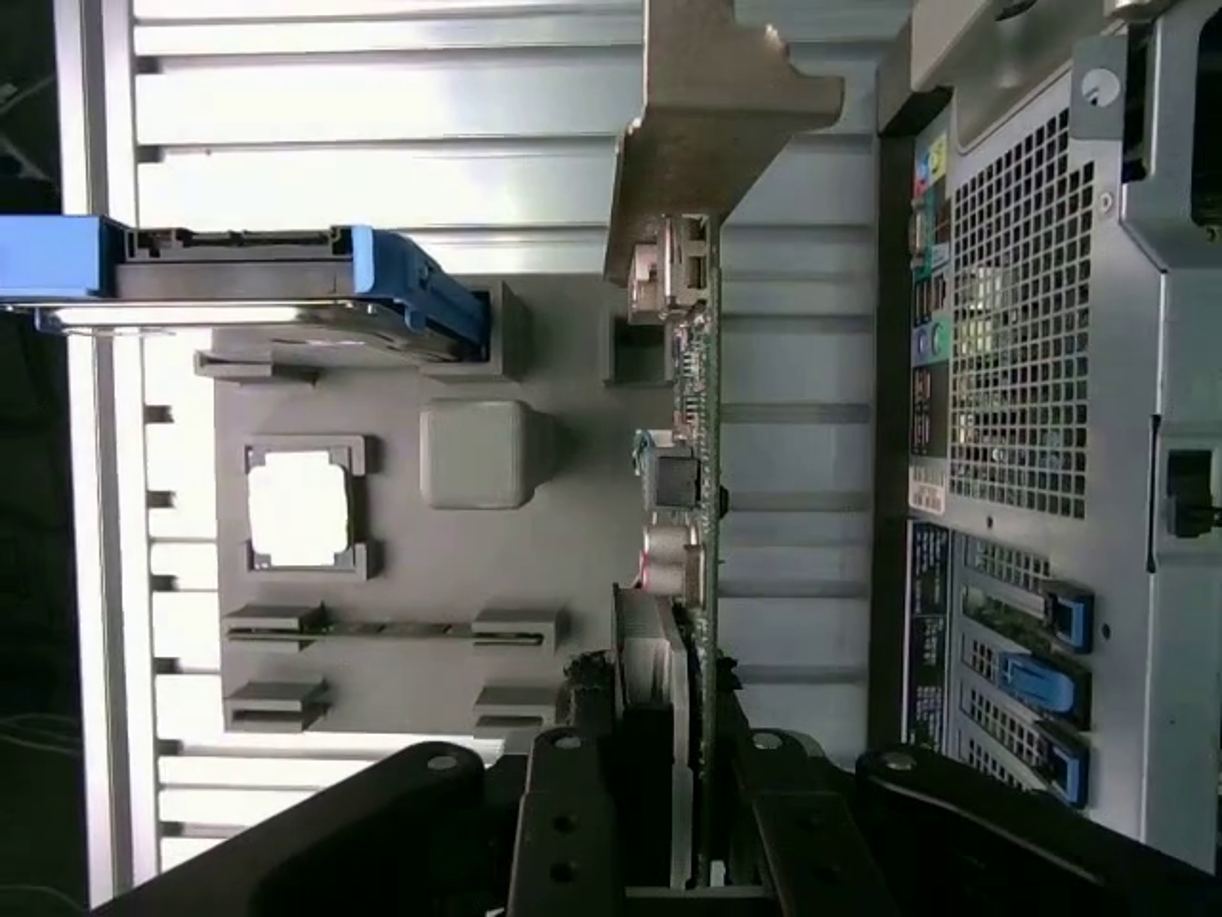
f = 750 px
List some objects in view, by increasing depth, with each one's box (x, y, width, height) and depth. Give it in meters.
- silver computer case: [915, 0, 307, 871], 0.196 m
- square silver CPU chip: [246, 436, 123, 145], 0.327 m

